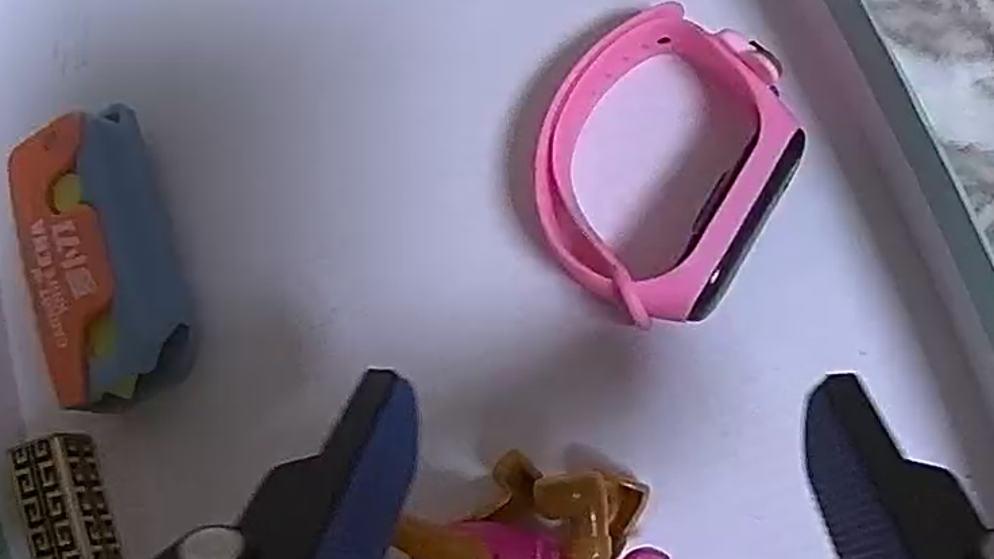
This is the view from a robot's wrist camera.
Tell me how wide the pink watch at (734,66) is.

Around 49mm across.

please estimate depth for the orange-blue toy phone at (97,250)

162mm.

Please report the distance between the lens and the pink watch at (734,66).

169mm, roughly.

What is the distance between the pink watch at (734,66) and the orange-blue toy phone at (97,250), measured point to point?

146mm

